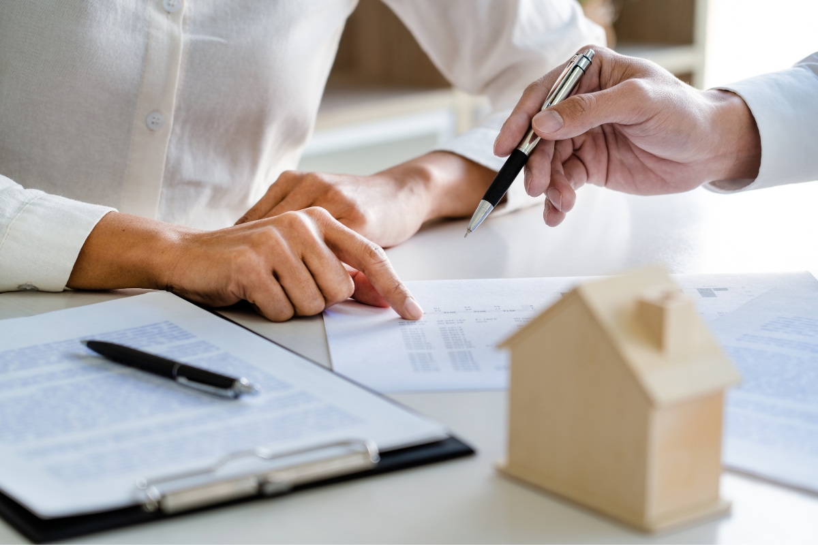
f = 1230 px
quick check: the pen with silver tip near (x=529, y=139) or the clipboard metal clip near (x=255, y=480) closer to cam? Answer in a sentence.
Between the pen with silver tip near (x=529, y=139) and the clipboard metal clip near (x=255, y=480), the lens is nearest to the clipboard metal clip.

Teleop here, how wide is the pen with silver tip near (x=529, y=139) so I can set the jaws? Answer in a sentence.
From the image, the width of the pen with silver tip near (x=529, y=139) is estimated at 9 mm.

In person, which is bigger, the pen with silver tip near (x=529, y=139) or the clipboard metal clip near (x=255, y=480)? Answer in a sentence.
Of the two objects, the pen with silver tip near (x=529, y=139) and the clipboard metal clip near (x=255, y=480), the larger is the pen with silver tip.

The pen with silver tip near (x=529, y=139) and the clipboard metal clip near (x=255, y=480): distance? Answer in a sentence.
The estimated distance from the clipboard metal clip near (x=255, y=480) to the pen with silver tip near (x=529, y=139) is 392 mm.

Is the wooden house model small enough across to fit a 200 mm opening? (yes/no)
yes

